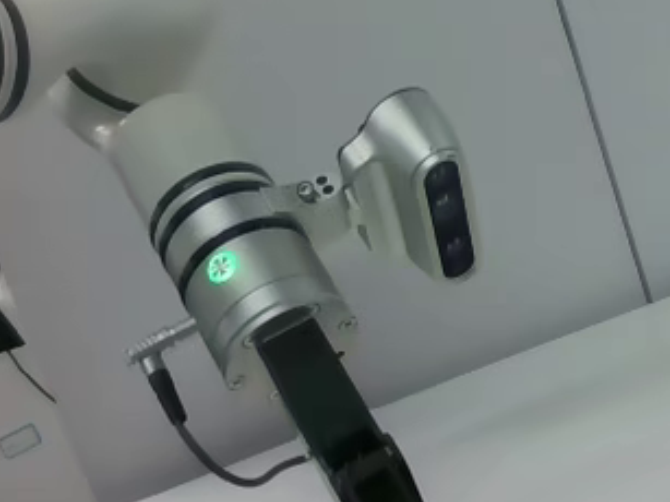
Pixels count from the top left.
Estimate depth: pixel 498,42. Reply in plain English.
The estimated depth of pixel 498,42 from the camera is 87.1 cm.
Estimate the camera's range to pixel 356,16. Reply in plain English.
The camera sees pixel 356,16 at a depth of 85.4 cm.
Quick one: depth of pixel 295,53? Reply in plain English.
The range from the camera to pixel 295,53 is 85.2 cm.
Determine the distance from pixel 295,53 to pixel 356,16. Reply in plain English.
A straight line from pixel 295,53 to pixel 356,16 would be 4.7 cm long.
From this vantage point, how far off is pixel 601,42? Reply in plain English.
The estimated depth of pixel 601,42 from the camera is 88.2 cm.
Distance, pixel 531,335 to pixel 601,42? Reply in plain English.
The distance of pixel 531,335 from pixel 601,42 is about 20.7 cm.
